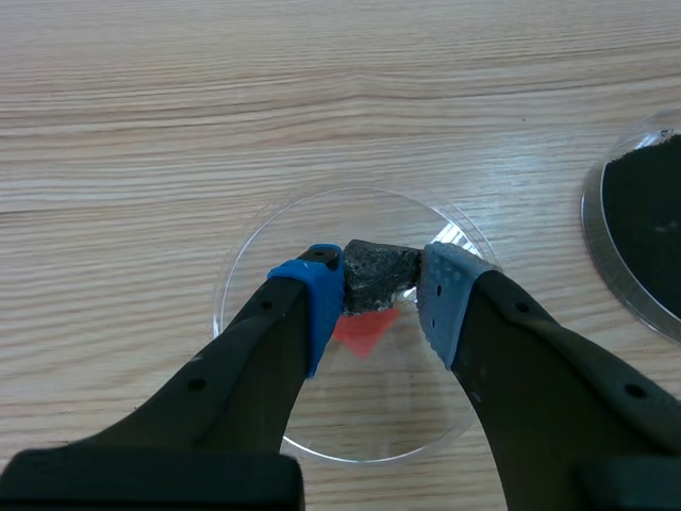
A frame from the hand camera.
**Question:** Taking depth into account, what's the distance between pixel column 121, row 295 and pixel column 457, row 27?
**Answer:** 17.8 cm

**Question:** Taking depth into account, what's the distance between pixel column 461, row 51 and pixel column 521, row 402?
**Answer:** 15.2 cm

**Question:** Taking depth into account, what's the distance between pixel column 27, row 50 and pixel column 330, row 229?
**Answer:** 15.9 cm

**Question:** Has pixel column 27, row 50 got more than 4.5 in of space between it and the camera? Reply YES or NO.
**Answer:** YES

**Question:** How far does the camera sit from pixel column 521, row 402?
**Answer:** 9.4 cm

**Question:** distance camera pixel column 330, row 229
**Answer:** 15.2 cm

